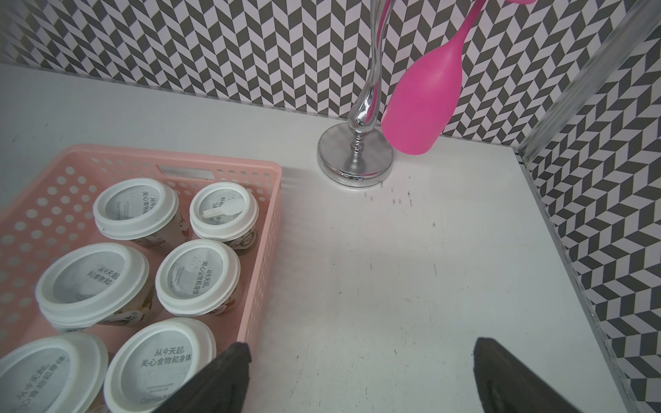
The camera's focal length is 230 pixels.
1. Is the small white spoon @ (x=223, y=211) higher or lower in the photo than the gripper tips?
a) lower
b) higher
b
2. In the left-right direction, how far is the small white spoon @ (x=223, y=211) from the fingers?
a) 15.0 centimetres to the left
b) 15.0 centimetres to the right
a
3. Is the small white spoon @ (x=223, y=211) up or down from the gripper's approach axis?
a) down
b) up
a
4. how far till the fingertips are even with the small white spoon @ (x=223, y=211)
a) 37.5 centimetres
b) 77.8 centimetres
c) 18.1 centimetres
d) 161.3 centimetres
c
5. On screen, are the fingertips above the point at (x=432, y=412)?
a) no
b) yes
b
